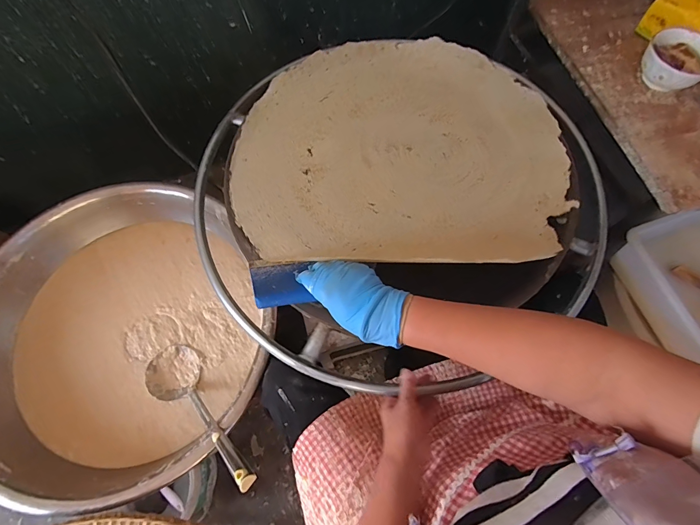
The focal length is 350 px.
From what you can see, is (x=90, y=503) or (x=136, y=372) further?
(x=136, y=372)

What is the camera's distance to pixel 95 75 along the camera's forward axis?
0.879m

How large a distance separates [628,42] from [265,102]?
0.789 m

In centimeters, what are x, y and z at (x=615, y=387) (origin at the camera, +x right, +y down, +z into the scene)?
(21.6, 10.2, 28.8)

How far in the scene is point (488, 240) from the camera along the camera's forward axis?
1.792ft

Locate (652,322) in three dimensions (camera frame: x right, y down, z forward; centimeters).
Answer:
(62.2, 12.4, 72.8)

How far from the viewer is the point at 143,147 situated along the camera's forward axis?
3.597 ft

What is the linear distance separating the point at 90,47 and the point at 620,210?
1.330 m

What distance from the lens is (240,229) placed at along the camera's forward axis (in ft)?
1.847

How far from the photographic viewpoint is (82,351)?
0.735 metres

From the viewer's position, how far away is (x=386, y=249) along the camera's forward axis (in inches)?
21.49

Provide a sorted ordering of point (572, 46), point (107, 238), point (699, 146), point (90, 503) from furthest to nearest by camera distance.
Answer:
point (107, 238) > point (572, 46) > point (699, 146) > point (90, 503)

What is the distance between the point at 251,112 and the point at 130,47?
1.538ft

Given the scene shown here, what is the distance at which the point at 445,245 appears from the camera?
1.774 ft

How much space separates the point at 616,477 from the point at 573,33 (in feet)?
2.907

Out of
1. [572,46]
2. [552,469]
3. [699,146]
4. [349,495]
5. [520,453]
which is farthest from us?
[572,46]

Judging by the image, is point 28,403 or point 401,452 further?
point 28,403

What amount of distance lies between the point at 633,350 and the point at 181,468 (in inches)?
25.41

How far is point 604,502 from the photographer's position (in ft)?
0.759

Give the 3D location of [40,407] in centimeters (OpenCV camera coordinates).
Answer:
(-60.9, 28.7, 69.7)

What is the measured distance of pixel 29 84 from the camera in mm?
851

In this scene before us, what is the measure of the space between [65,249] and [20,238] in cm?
8.0

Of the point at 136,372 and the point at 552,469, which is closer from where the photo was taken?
the point at 552,469
